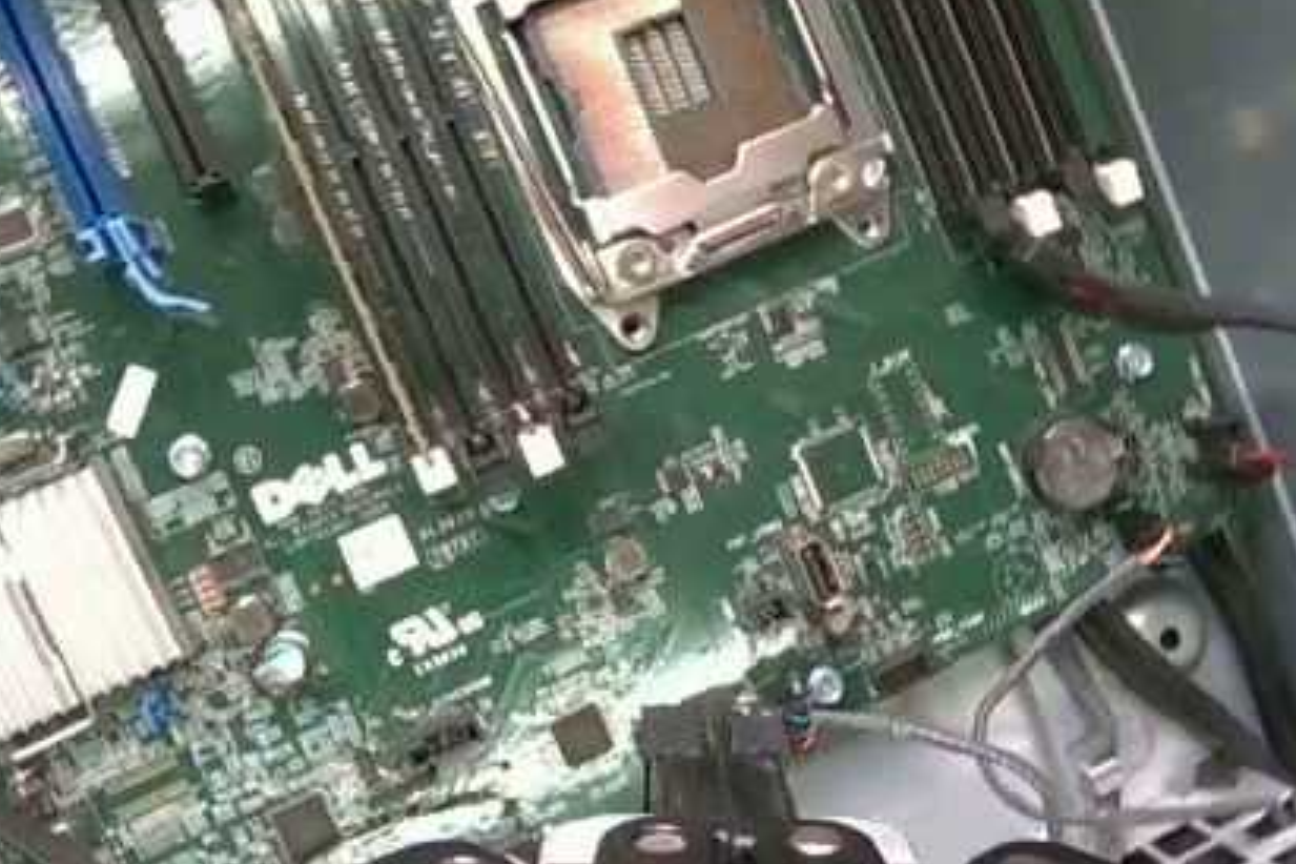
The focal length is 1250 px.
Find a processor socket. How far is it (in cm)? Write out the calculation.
Location: (688, 124)
Endpoints: (500, 133), (824, 0)
Apparent size = sqrt((824 - 500)**2 + (133 - 0)**2) = 350 px
True size ~ 7.6 cm
Depth = focal length * true size / apparent size = 1250 * 7.6 / 350 = 27.1 cm
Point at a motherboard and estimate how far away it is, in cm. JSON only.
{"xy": [379, 124], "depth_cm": 25.0}
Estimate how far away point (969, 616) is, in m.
0.278
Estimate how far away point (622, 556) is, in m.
0.263
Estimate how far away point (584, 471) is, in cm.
26.2
